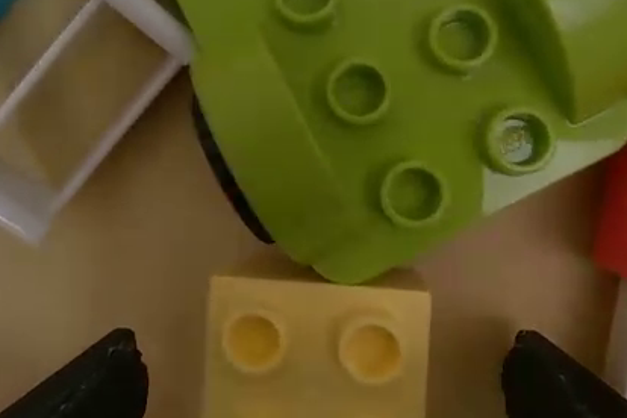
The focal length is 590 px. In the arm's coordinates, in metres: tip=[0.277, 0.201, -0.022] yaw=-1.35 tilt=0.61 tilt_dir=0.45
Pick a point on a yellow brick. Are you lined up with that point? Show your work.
Yellow brick: pixel (317, 385)
Where the gripper would land if lowered straight down: (321, 364)
Offset right in the image ≈ 0.001 m
Offset up in the image ≈ -0.001 m
Image right, in the arm's axes = (cos(yaw), sin(yaw)) = (cos(-1.35), sin(-1.35)) = (0.219, -0.976)
Image up, in the arm's axes = (-sin(yaw), cos(yaw)) = (0.976, 0.219)
Move = offset right * image right + offset up * image up = 0.001 * (0.219, -0.976) + (-0.001) * (0.976, 0.219) = (-0.001, -0.001) m
Target = tip + move = (0.277, 0.201) + (-0.001, -0.001) = (0.276, 0.200) m
Distance to move = sqrt((-0.001)^2 + (-0.001)^2) = 0.001 m
Lined up (within 0.02 m)? 0.001 < 0.02, so yes
